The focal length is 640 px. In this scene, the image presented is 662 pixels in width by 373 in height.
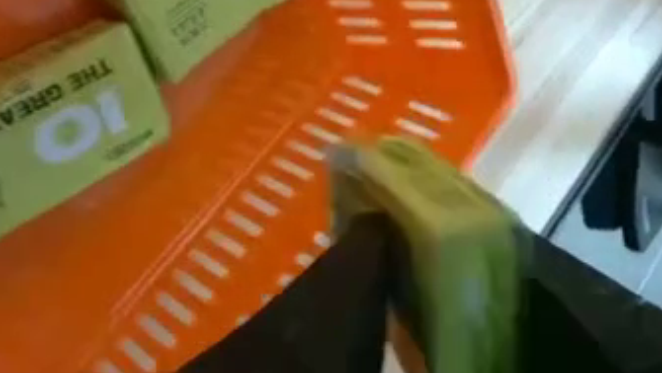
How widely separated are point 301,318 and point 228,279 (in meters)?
0.104

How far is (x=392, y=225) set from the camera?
94 millimetres

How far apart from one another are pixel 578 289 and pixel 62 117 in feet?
0.331

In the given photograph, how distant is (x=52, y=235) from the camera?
0.153 m

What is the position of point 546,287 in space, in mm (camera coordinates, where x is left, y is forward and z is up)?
(-27, 78, -12)

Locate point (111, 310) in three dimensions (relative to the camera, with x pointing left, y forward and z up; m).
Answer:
(0.055, 0.171, -0.031)

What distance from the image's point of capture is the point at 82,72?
0.422 ft

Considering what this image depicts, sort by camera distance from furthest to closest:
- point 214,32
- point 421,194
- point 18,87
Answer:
point 214,32 > point 18,87 > point 421,194

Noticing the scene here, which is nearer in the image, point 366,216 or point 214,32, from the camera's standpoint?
point 366,216

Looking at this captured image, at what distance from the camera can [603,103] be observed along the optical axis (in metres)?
0.378

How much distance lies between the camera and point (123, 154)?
0.141 metres

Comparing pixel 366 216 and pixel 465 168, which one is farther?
pixel 465 168

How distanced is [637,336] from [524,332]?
2.3cm

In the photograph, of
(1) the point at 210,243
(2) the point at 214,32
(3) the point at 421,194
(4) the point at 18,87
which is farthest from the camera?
(1) the point at 210,243

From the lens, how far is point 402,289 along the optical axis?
0.305ft

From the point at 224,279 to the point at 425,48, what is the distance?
0.085m

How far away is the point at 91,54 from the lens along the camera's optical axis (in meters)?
0.129

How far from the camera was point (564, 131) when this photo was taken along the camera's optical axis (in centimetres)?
34.6

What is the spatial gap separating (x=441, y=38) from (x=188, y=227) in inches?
3.44

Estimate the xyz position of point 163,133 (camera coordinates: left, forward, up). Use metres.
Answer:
(0.037, 0.146, 0.012)

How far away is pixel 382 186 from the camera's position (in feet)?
0.311

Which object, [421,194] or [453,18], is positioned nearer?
[421,194]

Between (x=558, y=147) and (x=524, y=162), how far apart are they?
3.9 centimetres
